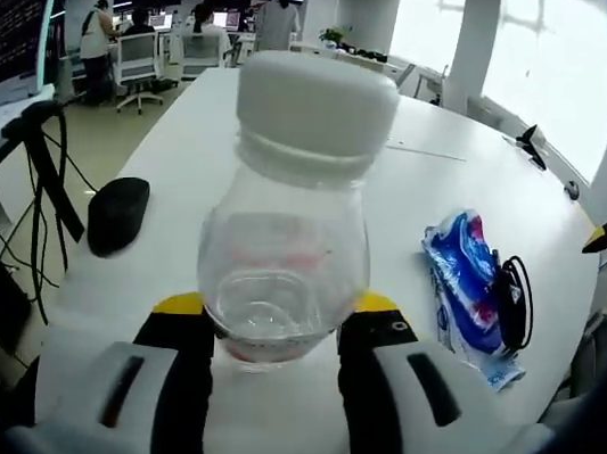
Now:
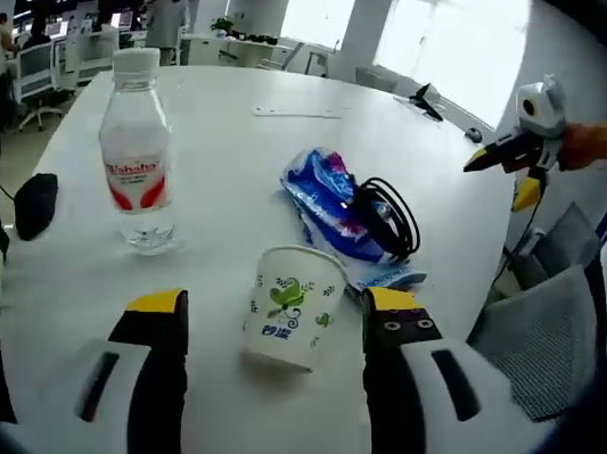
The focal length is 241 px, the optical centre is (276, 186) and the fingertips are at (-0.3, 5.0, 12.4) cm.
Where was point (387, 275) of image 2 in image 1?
[498, 372]
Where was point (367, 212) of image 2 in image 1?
[503, 299]
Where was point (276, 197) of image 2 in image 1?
[413, 261]
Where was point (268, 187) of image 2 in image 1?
[405, 245]
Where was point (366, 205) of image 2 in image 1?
[505, 293]
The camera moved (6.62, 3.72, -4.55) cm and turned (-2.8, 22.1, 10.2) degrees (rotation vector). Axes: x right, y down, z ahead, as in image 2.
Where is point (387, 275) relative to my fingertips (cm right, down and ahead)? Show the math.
Match in image 1: (498, 372)
Lens distortion: too large to triangulate
Depth by eye ≈ 21.7 cm
Right of the camera ≈ 11.5 cm
Down from the camera ≈ 9.3 cm
Offset = (right, down, depth) - fingertips = (11.5, 9.3, 21.7) - (-0.3, 5.0, 12.4) = (11.8, 4.3, 9.3) cm
Between the fingers? no
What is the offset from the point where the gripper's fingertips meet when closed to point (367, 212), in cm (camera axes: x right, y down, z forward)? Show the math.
Match in image 1: (503, 299)
Lens distortion: too large to triangulate
Depth by eye ≈ 24.9 cm
Right of the camera ≈ 9.9 cm
Down from the camera ≈ 2.8 cm
Offset = (right, down, depth) - fingertips = (9.9, 2.8, 24.9) - (-0.3, 5.0, 12.4) = (10.2, -2.2, 12.5) cm
Between the fingers? no
